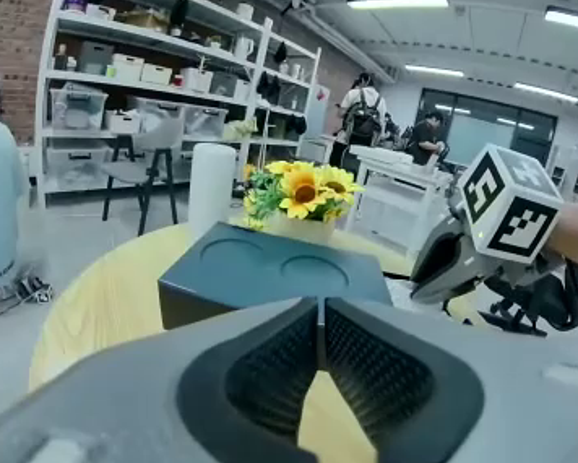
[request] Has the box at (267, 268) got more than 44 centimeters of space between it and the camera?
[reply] No.
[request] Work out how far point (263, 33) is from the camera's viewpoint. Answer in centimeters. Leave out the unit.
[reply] 208.2
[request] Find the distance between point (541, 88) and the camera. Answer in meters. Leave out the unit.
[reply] 2.422
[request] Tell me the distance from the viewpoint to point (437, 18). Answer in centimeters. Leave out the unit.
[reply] 226.6
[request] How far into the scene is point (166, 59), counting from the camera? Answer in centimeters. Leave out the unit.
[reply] 207.8
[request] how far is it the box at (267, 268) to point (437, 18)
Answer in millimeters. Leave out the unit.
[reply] 4172
